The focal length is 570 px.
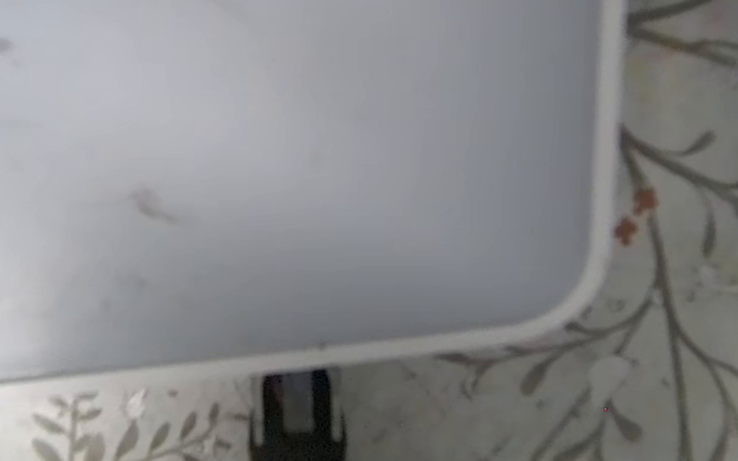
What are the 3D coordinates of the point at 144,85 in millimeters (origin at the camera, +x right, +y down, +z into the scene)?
(-23, -14, 56)

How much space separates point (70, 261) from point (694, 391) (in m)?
0.101

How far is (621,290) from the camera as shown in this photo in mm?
98

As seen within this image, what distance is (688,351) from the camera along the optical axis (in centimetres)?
10.4

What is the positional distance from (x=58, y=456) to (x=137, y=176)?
56 mm

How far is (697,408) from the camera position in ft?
0.354

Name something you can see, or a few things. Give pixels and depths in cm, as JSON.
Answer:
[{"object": "switch", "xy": [88, 81], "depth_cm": 5.5}]

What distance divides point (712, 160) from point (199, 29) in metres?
0.080

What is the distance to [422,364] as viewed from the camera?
3.78 inches

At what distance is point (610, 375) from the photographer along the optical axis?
103mm

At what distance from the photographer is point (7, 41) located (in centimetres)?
5.2

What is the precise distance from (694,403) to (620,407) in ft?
0.043

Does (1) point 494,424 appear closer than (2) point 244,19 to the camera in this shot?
No

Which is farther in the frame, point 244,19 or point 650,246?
point 650,246

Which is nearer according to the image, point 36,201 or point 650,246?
point 36,201

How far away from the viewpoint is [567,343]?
99mm

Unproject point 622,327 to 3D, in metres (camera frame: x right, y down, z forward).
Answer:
(0.040, 0.014, 0.100)

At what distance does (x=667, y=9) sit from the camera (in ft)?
0.278
